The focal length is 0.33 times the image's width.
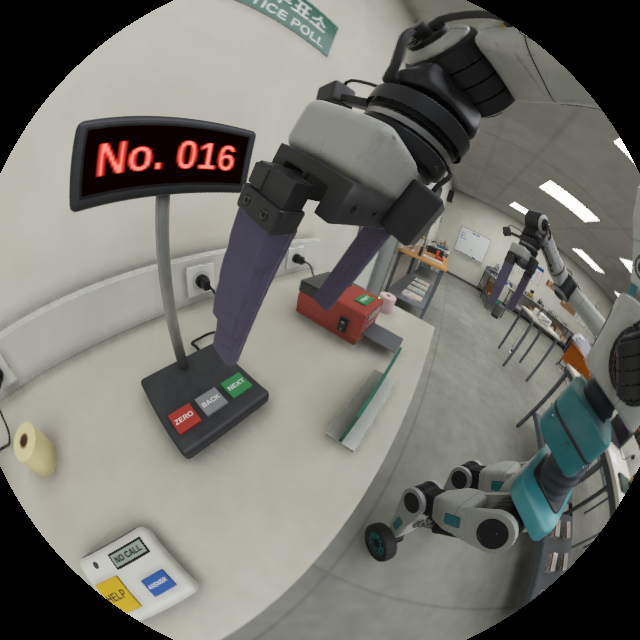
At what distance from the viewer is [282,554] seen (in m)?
0.136

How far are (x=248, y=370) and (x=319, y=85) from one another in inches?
36.14

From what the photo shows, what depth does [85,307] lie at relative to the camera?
242mm

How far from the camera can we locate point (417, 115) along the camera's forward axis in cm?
6.1

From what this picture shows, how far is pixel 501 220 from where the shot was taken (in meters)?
4.499

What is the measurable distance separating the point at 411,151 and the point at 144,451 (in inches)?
16.54

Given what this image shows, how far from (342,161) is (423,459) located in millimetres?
1468

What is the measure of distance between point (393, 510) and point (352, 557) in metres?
0.334

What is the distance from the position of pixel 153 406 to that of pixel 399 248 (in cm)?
239.6

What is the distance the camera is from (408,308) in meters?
2.828

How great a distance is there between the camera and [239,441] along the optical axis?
260mm

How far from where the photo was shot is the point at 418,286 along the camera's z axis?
9.450 ft

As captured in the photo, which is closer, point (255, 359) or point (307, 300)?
point (255, 359)

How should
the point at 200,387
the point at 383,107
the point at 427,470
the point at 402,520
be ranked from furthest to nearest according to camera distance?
the point at 427,470 → the point at 402,520 → the point at 200,387 → the point at 383,107

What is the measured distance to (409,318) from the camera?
0.717m

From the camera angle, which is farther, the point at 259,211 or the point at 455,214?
the point at 455,214

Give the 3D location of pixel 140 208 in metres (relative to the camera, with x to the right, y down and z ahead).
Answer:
(-0.388, -0.241, 0.296)

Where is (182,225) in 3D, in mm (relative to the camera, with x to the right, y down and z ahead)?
(-338, -232, 409)

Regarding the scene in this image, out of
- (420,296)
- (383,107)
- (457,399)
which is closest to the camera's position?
(383,107)

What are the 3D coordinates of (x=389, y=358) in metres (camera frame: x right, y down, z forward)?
(0.173, 0.096, 0.503)

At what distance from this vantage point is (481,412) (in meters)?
1.389

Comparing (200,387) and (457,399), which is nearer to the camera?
(200,387)

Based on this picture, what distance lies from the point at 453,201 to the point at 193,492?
7.981 m
